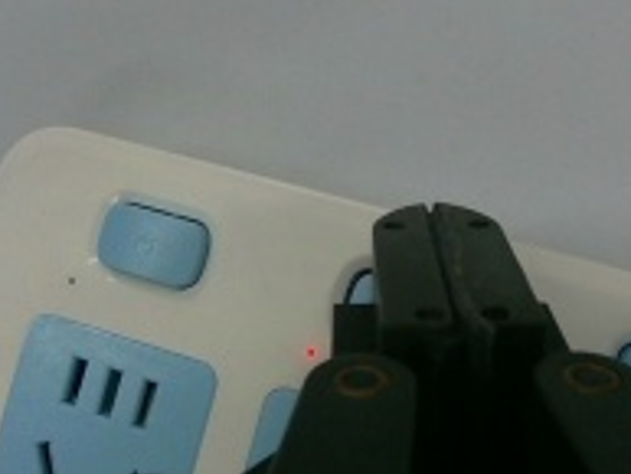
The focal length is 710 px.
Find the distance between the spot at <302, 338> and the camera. 113 millimeters.
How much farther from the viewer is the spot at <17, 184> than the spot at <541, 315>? 50 millimeters.
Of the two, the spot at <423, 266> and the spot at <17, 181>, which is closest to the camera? The spot at <423, 266>.
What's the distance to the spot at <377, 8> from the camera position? 146 millimeters.
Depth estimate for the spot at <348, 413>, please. 66 millimeters.
